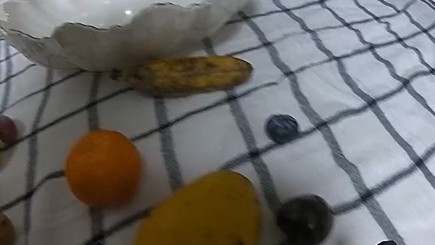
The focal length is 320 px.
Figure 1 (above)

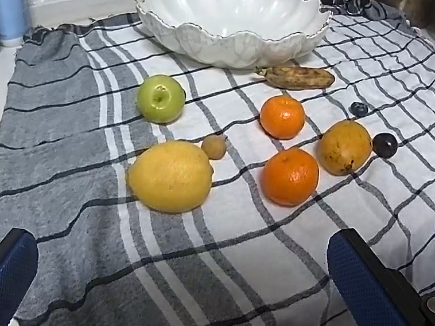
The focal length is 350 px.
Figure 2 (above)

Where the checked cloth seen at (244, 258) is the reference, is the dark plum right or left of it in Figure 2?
right
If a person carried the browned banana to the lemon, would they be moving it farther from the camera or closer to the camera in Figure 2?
closer
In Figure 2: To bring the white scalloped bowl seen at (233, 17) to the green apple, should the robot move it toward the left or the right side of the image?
left
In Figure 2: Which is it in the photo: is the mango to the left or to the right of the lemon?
right
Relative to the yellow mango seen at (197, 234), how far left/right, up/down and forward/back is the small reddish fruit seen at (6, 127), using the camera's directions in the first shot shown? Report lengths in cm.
left by 17.1, then up by 5.4, then forward by 7.7
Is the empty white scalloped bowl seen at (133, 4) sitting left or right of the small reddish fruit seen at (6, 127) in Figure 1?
right
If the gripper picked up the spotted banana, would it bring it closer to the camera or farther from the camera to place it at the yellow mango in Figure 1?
closer
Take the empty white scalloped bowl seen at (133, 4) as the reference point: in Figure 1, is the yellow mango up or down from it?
down
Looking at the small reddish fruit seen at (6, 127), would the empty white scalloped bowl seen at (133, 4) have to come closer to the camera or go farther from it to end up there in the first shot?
closer
